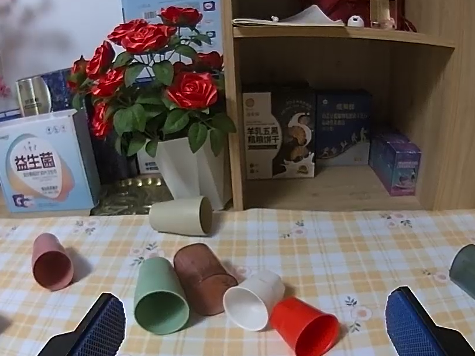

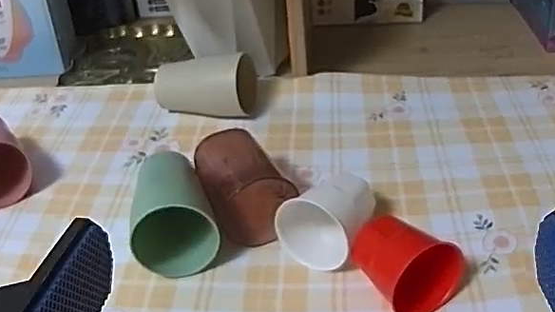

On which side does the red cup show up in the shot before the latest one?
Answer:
right
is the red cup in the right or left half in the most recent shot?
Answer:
right
